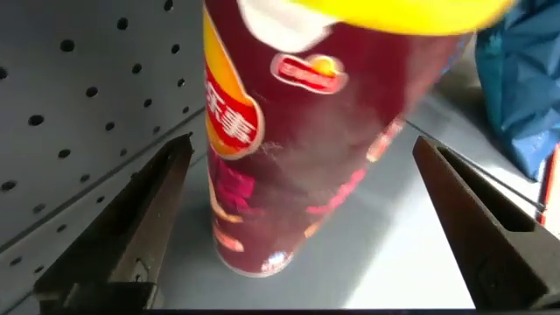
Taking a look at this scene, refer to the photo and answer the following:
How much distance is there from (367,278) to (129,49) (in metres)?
0.198

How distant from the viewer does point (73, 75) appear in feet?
0.354

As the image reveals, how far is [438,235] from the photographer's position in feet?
0.784

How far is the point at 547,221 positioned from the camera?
0.282 meters

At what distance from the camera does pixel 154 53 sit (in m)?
0.132

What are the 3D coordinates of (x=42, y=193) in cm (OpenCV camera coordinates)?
(-10.6, 1.4, 12.9)

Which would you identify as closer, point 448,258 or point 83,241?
point 83,241

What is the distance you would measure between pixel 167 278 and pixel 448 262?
0.209 metres

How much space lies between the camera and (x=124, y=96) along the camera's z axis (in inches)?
5.24

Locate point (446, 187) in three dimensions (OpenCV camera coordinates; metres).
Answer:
(0.059, 0.009, 0.102)

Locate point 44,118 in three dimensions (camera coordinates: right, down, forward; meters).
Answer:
(-0.089, -0.017, 0.109)

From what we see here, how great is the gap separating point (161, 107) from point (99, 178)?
5.0cm

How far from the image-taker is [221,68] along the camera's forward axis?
0.078 metres

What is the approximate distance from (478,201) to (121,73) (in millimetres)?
143

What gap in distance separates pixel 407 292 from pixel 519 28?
279 millimetres

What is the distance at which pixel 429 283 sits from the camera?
214 mm

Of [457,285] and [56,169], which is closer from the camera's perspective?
[56,169]

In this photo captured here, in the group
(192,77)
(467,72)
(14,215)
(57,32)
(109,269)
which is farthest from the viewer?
(467,72)

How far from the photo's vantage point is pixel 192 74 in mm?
164

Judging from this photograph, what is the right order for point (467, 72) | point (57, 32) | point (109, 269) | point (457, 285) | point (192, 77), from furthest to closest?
point (467, 72), point (457, 285), point (192, 77), point (57, 32), point (109, 269)

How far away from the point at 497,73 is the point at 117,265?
397 mm

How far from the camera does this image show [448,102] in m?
0.343

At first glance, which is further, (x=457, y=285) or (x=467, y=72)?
(x=467, y=72)
